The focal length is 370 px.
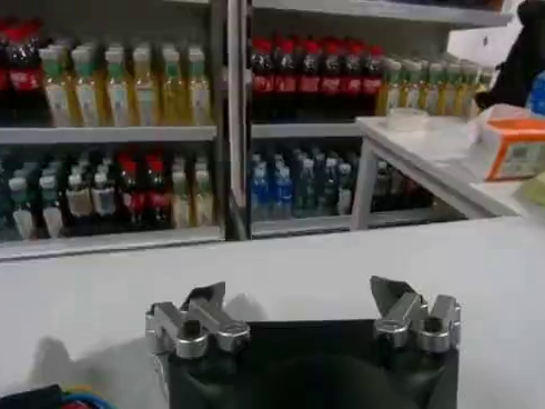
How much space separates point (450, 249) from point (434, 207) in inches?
39.70

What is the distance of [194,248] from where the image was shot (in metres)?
0.40

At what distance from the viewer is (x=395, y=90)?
1.19 m

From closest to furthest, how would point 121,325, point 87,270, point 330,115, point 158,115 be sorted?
point 121,325
point 87,270
point 158,115
point 330,115

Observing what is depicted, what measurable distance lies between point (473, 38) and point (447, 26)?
0.376 ft

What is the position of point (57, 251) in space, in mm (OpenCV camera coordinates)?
(-614, 135, 1074)

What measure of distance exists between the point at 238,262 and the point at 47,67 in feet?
2.93

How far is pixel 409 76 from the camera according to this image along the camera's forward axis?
3.886 feet

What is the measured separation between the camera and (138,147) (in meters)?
1.22

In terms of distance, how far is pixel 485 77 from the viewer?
1.25 m

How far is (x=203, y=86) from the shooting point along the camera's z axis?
1054 mm

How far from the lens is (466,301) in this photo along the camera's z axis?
33.3 centimetres

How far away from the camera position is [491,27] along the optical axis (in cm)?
122.3

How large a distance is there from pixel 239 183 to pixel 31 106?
1.910 ft

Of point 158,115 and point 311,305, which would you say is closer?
point 311,305

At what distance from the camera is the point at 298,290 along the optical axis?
0.34 metres

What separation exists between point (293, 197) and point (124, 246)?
1.807ft

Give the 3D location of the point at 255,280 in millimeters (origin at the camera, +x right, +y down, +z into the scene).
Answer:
(-15, 72, 351)

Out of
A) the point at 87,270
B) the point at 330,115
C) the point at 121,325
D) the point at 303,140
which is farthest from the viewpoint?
the point at 303,140

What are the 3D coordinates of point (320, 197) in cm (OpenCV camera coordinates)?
(16.8, -2.5, 127.9)

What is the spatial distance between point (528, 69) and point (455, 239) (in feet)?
2.64

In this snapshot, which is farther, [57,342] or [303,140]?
[303,140]

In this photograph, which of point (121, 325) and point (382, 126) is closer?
point (121, 325)
